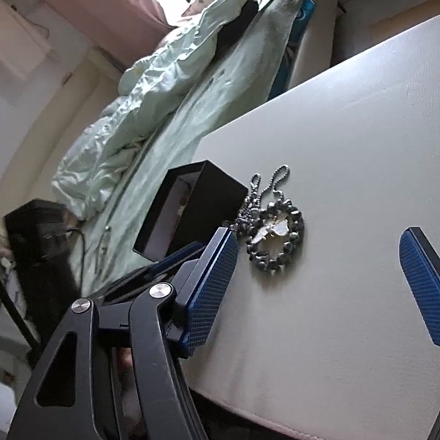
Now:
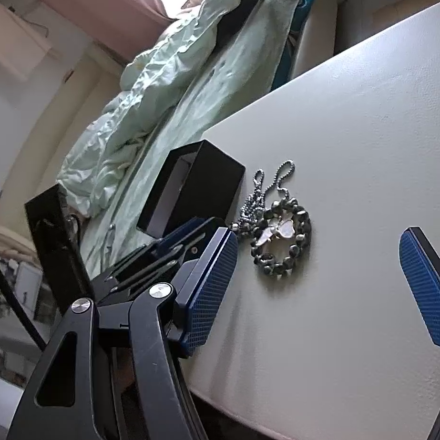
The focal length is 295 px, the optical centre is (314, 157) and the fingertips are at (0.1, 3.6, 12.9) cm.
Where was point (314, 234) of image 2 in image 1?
[307, 232]
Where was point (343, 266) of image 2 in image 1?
[335, 262]
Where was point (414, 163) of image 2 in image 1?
[404, 169]
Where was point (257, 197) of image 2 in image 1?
[253, 199]
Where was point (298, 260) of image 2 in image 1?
[291, 256]
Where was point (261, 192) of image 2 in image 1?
[257, 194]
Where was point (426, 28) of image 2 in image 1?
[417, 43]
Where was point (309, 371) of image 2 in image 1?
[303, 362]
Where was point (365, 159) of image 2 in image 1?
[358, 165]
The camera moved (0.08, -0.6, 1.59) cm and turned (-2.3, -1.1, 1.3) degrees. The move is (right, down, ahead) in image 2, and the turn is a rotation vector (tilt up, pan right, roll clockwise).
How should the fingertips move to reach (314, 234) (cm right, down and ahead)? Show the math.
In image 1: (307, 232)
Lens distortion: small
Corrected for the turn = (307, 232) rotated by (2.3, 1.1, -1.3) degrees = (314, 220)
Parallax in y = 220 − 234 = -14 px
Pixels from centre = 220 − 157 = 63 px
Depth = (focal length × move down − pixels from centre × move ahead) / parallax = (295 × (-0.6) − 63 × 1.59) / (-14) = (-177 − 100.17) / (-14) = -277.17 / (-14) = 19.8 cm
Right of the camera = (x − centre x) × depth / focal length = (314 − 314) × 19.8 / 295 = 0.0 cm
Down from the camera = (y − centre y) × depth / focal length = (234 − 157) × 19.8 / 295 = 5.2 cm
Offset = (right, down, depth) − fingertips = (0.0, 5.2, 19.8) − (0.1, 3.6, 12.9) = (-0.1, 1.6, 6.9) cm
Between the fingers? no
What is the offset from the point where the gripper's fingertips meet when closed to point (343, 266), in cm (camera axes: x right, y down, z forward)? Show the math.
In image 1: (335, 262)
Lens distortion: small
Corrected for the turn = (335, 262) rotated by (2.3, 1.1, -1.3) degrees = (343, 248)
Parallax in y = 248 − 266 = -18 px
Pixels from centre = 248 − 157 = 91 px
Depth = (focal length × move down − pixels from centre × move ahead) / parallax = (295 × (-0.6) − 91 × 1.59) / (-18) = (-177 − 144.69) / (-18) = -321.69 / (-18) = 17.9 cm
Right of the camera ≈ 1.9 cm
Down from the camera ≈ 7.0 cm
Offset = (right, down, depth) − fingertips = (1.9, 7.0, 17.9) − (0.1, 3.6, 12.9) = (1.8, 3.4, 5.0) cm
Between the fingers? no
